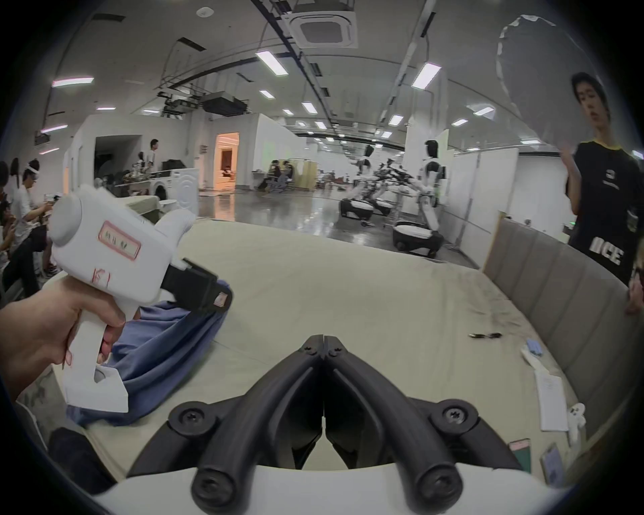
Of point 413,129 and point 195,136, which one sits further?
point 195,136

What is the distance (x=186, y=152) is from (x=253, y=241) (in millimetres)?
7958

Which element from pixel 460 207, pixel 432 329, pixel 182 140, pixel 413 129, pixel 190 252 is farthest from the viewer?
pixel 182 140

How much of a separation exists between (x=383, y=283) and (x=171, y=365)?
63.7 centimetres

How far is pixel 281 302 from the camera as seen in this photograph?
48.1 cm

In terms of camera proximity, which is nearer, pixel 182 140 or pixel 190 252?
pixel 190 252

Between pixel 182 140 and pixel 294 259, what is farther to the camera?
pixel 182 140

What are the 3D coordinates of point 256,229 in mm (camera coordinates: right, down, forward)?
(-369, -158, 1024)

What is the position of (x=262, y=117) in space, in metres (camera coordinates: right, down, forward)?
(-2.259, -5.329, 5.724)

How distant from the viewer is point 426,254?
229.8 cm

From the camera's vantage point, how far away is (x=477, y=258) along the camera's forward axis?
2202 mm

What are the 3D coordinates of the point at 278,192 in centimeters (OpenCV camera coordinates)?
(-159.3, -242.6, 670.8)

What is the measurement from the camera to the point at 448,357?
1.134 ft

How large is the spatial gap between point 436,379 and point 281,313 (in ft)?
1.247

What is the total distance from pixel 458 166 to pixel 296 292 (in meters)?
4.145

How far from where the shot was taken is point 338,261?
0.775 meters

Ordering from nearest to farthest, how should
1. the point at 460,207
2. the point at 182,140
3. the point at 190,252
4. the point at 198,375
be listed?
the point at 198,375 → the point at 190,252 → the point at 460,207 → the point at 182,140

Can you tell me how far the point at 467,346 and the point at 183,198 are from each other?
3199 millimetres

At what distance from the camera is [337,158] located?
23.641 ft

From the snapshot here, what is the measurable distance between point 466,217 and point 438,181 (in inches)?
45.33

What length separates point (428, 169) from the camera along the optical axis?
6.439 ft

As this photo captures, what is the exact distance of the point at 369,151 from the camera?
344.8 centimetres

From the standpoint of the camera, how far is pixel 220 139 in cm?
612.6
